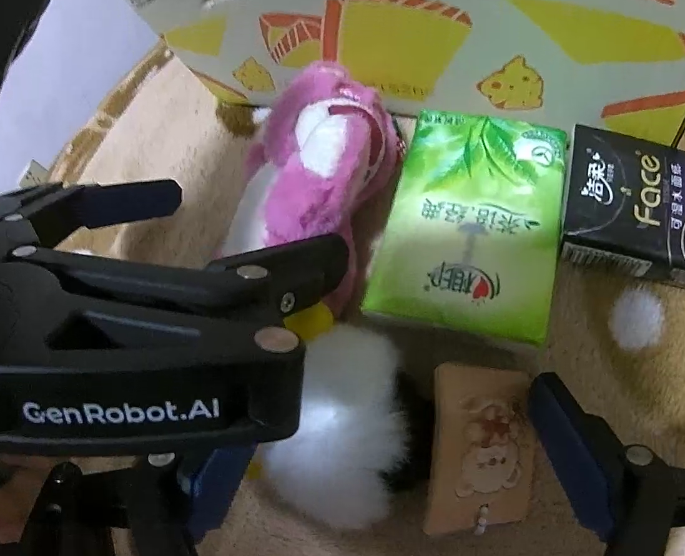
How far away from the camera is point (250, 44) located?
0.146 meters

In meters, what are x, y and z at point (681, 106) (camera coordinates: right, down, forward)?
(0.102, -0.054, 0.075)

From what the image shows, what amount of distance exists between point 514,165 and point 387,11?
6.5 cm

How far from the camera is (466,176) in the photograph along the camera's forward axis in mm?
108

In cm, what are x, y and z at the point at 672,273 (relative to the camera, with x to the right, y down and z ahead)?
(10.1, -0.1, 8.7)

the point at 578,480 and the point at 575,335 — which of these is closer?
the point at 578,480

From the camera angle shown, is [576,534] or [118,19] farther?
[118,19]

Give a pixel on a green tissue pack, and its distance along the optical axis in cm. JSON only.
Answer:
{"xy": [464, 228], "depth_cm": 10.3}

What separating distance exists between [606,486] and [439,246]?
0.075m

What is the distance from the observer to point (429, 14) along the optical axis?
0.097 metres

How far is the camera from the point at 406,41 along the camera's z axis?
114 millimetres

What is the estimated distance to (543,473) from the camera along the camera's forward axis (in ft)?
0.318

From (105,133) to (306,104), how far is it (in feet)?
0.946

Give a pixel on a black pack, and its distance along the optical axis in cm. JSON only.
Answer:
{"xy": [652, 215], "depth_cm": 8.8}

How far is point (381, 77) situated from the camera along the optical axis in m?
0.139

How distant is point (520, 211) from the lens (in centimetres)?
10.0

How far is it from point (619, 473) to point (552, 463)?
2.3 centimetres

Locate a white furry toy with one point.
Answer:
(340, 422)

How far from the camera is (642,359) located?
9.5cm

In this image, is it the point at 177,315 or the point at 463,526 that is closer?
the point at 177,315
